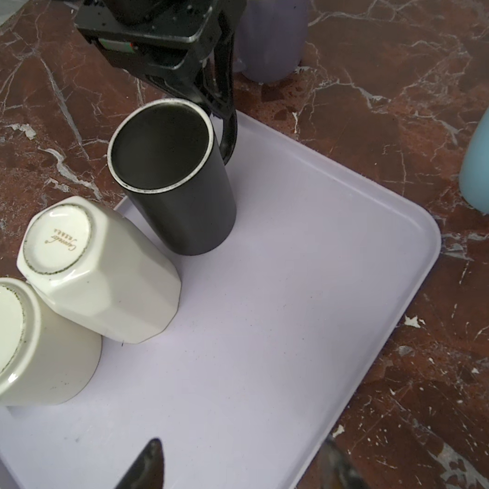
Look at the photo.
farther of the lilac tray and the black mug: The lilac tray.
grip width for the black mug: 7.2cm.
